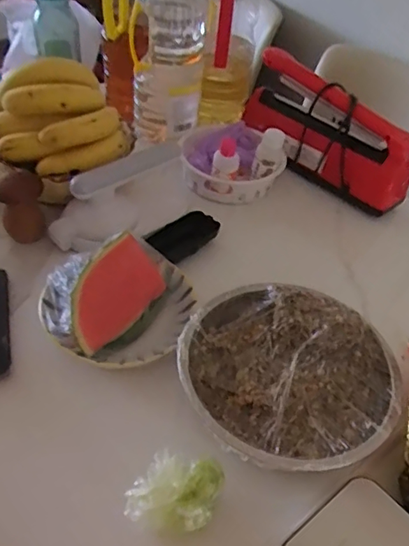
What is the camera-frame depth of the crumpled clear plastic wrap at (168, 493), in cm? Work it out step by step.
Edges: (124, 494), (220, 493)
Real span across the line of sight: about 8.3 cm
Apparent span = sqrt((220 - 124)^2 + (494 - 493)^2) = 96 px
Focal length: about 500 px
Depth = focal length * real span / apparent span = 500 * 8.3 / 96 = 43.2 cm
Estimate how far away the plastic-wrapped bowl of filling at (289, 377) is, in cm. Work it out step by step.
Edges: (178, 374), (400, 374)
Real span across the line of sight: about 22.0 cm
Apparent span = 400 - 178 = 222 px
Depth = focal length * real span / apparent span = 500 * 22.0 / 222 = 49.5 cm
